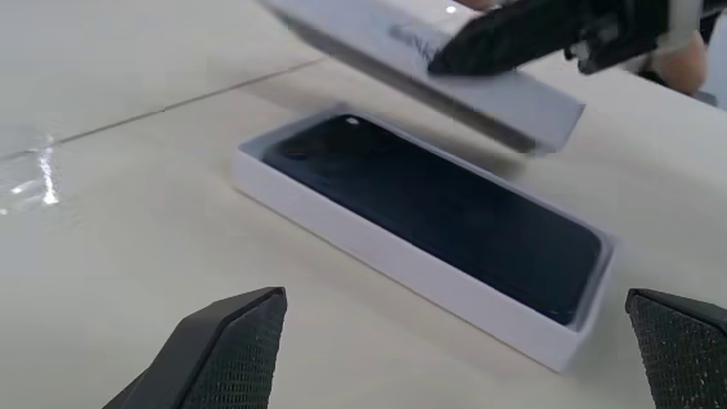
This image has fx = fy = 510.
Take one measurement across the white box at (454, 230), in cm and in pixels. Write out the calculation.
Real span ≈ 17.0 cm
Edges: (277, 130), (597, 312)
Span in the image = √((597 - 277)² + (312 - 130)²) = 368 px
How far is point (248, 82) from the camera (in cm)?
33.6
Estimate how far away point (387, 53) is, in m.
0.23
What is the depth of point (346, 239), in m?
0.22
